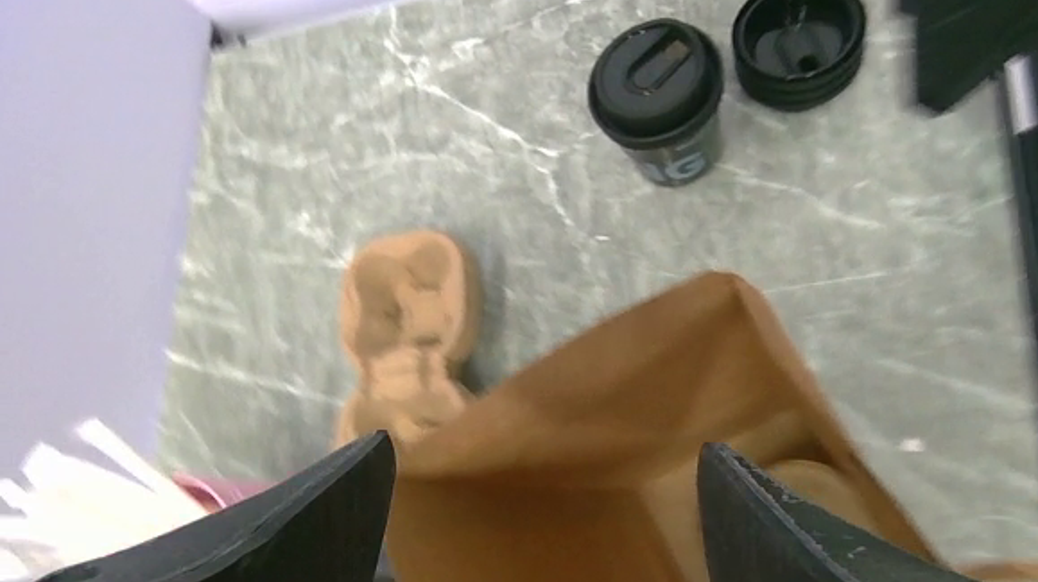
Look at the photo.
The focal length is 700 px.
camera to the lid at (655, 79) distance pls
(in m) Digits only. 0.438
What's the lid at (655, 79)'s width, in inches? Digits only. 3.3
